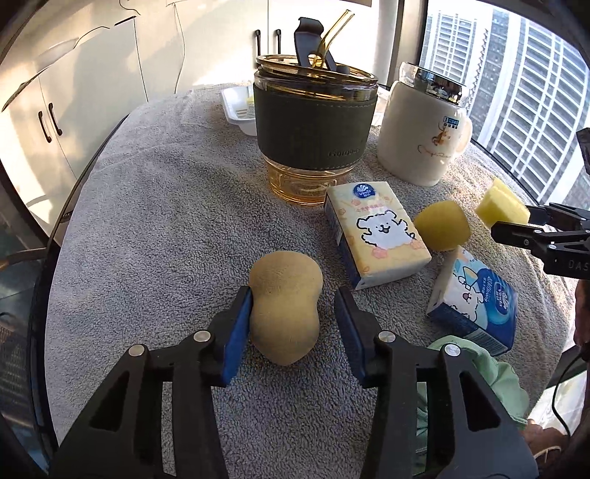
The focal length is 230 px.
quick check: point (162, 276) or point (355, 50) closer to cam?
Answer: Point (162, 276).
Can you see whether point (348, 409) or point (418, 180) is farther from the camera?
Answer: Point (418, 180).
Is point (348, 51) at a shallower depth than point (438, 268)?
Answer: No.
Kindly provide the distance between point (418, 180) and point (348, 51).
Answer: About 67.3 cm.
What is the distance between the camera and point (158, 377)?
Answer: About 5.6 cm.
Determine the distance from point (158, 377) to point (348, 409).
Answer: About 9.5 cm.
